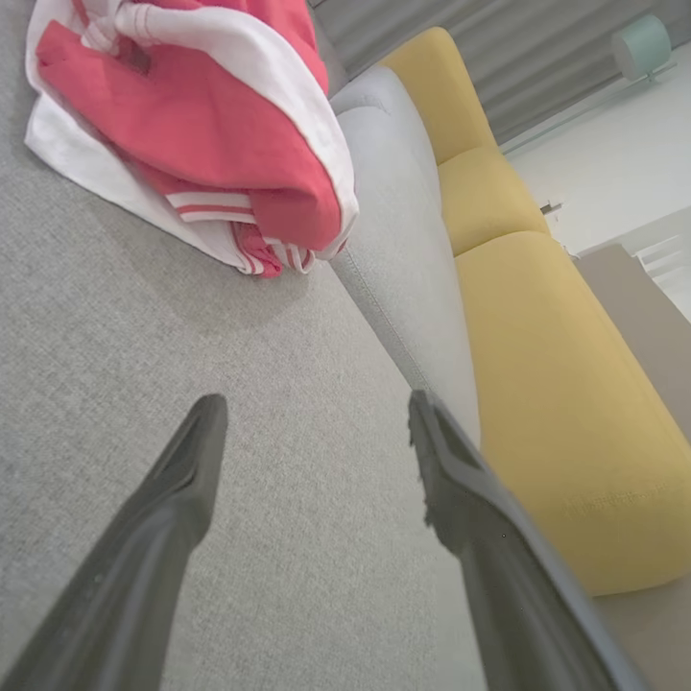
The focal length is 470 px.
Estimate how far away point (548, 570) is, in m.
0.06
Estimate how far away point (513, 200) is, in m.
1.82
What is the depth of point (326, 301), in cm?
37.7
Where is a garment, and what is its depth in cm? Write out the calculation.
Location: (209, 126)
Opposite edges: (25, 138), (345, 138)
Apparent size = 345 - 25 = 320 px
Actual size ≈ 13.8 cm
Depth = focal length × actual size / apparent size = 470 × 13.8 / 320 = 20.3 cm
